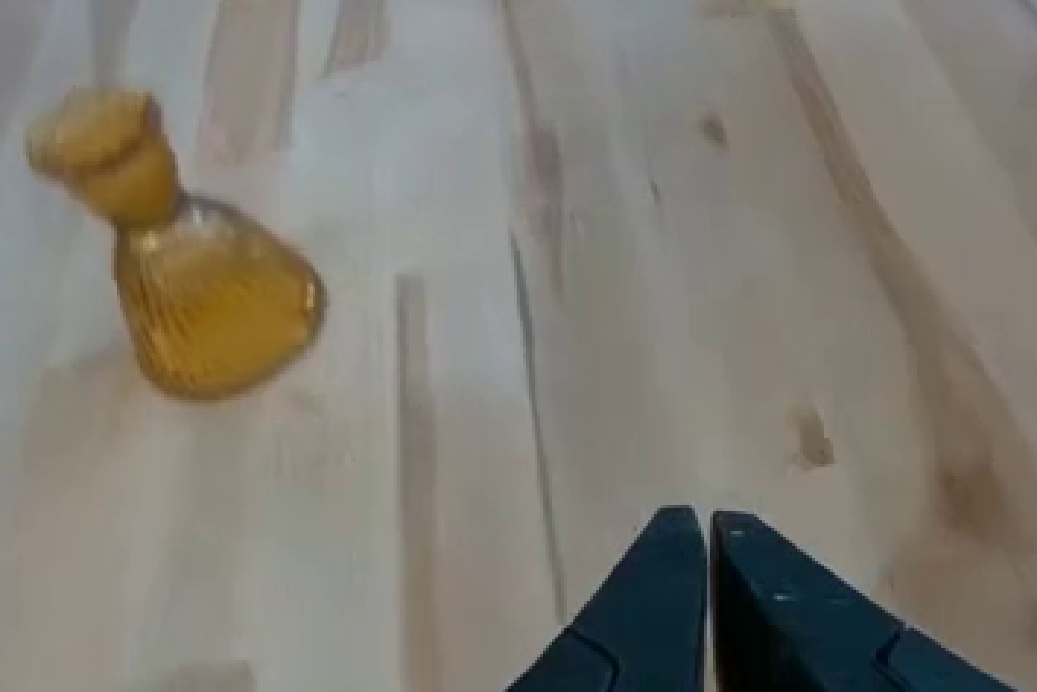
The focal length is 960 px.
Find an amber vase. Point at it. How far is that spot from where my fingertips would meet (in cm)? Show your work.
Where the fingertips would meet: pixel (723, 566), depth ≈ 10.9 cm
Amber vase: pixel (217, 287), depth ≈ 30.8 cm
Ahead = object depth - fingertip depth = 30.8 - 10.9 = 19.9 cm
Right of the fingertips ≈ -14.5 cm
Down from the fingertips ≈ -5.6 cm
Distance = sqrt(ahead^2 + right^2 + down^2) = sqrt(19.9^2 + (-14.5)^2 + (-5.6)^2) = 25.3 cm
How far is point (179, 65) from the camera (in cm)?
43.8
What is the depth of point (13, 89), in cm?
44.4
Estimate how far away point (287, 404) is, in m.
0.318
